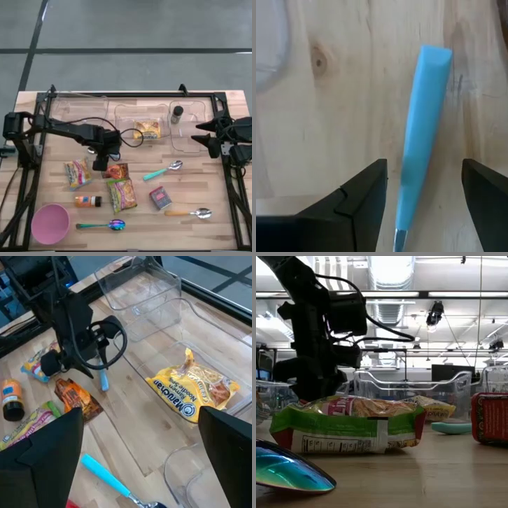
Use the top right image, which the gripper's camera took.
> Where along the depth axis is point (379, 73), counting from the camera? [millimeters] A rough figure will do.
111
> In terms of depth, which comes first from the camera: the light blue utensil handle seen at (421, 119) or point (292, 120)?
light blue utensil handle seen at (421, 119)
> Please tell me the depth of point (391, 68) as seen from the camera. [millimeters] A rough figure will do.
110
> What distance separates point (292, 120) from the light blue utensil handle seen at (421, 119)? [millimeters] A rough figure will do.
67
